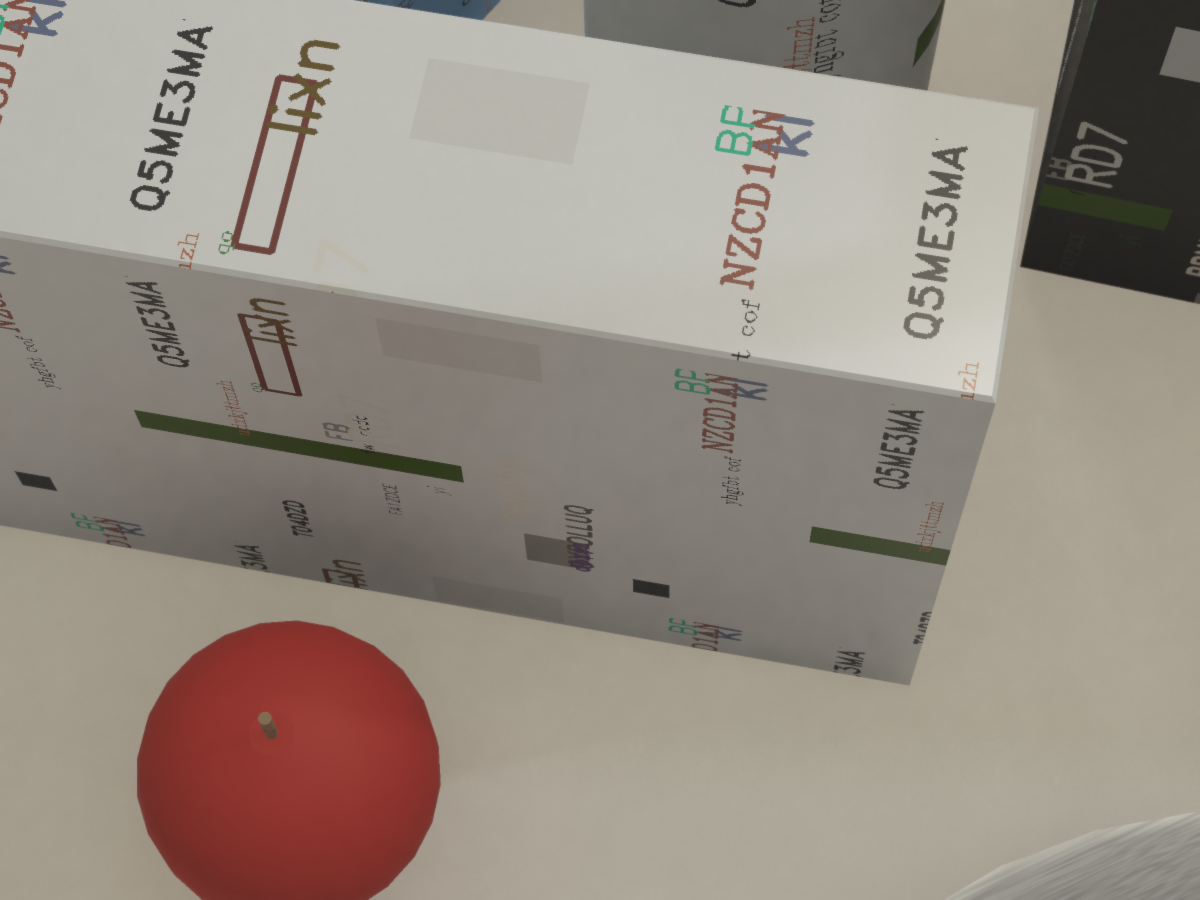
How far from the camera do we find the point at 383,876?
532 mm

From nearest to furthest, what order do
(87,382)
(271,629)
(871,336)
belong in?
(871,336), (87,382), (271,629)

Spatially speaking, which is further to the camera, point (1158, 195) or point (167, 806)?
point (1158, 195)

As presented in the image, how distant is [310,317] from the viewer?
17.93 inches

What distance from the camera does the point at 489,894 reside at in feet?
1.847

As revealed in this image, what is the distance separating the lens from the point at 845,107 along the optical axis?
45.5cm

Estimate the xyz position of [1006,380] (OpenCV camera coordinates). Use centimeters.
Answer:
(9.0, -1.5, 60.4)

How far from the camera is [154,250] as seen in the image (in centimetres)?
44.7

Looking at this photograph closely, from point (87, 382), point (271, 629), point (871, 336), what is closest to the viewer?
point (871, 336)

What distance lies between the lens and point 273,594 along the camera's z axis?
0.588 metres

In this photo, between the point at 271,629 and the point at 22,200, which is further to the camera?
the point at 271,629

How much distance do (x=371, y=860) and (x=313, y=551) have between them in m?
0.075

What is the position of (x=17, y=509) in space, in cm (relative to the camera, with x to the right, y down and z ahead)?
(-12.5, 1.3, 58.2)

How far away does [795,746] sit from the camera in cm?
57.4

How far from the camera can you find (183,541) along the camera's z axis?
1.904ft

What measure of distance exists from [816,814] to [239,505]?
0.446 feet

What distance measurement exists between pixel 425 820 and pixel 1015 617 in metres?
0.137

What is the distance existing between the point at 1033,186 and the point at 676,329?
0.676 ft

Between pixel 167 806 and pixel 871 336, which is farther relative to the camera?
pixel 167 806

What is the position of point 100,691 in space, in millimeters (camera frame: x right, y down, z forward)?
(-107, 52, 581)

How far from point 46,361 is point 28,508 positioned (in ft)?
0.293

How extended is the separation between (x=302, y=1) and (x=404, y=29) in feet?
0.061

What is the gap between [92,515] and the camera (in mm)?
576
